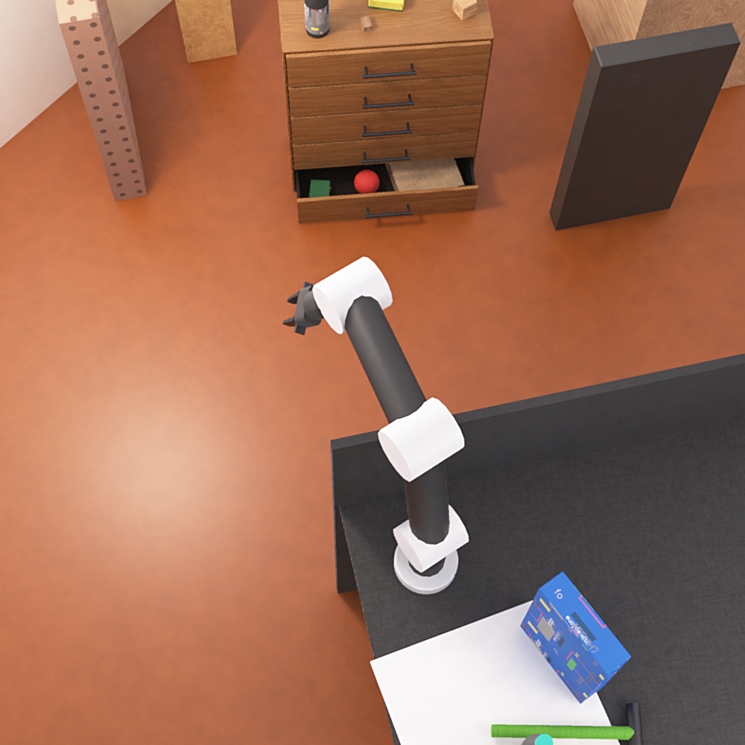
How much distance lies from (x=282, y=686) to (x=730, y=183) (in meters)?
2.029

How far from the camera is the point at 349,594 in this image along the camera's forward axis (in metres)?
3.207

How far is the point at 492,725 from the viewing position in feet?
7.764

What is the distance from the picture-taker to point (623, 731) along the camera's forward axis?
2.361 meters

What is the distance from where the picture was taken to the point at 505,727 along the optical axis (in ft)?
7.750

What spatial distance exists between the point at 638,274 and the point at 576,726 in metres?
1.646

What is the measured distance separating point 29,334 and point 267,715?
1289mm

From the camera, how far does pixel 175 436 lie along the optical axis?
3390 millimetres

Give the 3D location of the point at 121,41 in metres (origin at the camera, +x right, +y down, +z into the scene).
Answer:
(-0.811, -1.071, 3.967)

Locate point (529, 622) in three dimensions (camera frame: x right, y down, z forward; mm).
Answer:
(307, 489, 2397)

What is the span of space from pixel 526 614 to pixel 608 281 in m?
1.493

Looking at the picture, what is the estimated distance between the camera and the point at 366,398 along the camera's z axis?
3448 mm

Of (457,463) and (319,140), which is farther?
(319,140)

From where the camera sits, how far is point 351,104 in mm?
3363

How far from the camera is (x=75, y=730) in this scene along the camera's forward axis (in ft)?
10.000

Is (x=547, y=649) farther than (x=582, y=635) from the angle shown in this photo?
Yes

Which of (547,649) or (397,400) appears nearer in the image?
(397,400)
